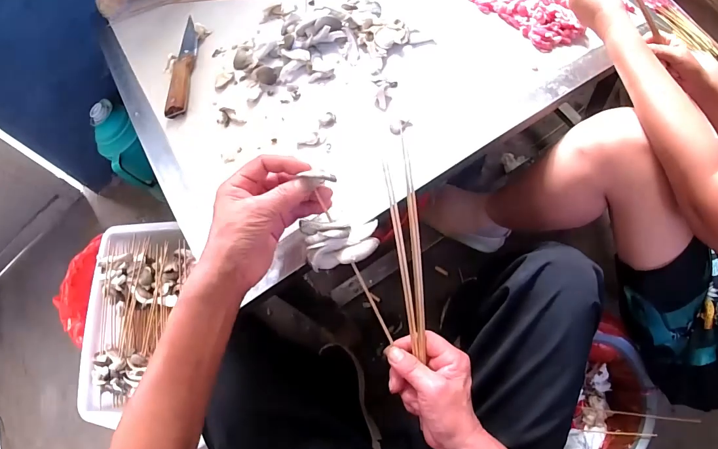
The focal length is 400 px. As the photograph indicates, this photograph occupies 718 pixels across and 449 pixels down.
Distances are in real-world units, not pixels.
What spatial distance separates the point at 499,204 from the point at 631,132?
27.0 centimetres

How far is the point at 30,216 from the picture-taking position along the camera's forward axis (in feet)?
3.32

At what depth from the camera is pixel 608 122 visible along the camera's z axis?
395 mm

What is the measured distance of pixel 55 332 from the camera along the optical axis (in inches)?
36.80

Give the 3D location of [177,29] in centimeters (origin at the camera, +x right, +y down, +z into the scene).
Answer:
(-30.3, -36.2, 60.5)

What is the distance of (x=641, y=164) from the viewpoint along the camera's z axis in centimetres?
35.9

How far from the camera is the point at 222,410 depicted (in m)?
0.40

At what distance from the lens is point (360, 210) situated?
407 mm

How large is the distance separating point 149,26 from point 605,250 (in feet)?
3.40

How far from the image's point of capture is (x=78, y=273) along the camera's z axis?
2.419 feet

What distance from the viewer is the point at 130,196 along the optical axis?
108.5 cm

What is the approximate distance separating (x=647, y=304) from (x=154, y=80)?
0.80 m

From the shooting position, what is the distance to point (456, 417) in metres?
0.33

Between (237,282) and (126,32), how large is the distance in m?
0.64

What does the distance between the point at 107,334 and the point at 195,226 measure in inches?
12.76

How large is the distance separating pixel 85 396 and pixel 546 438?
0.70m

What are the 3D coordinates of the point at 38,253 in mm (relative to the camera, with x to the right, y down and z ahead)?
(-1075, 49, 1043)

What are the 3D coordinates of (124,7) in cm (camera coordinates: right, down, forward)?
(-45.2, -47.8, 64.2)
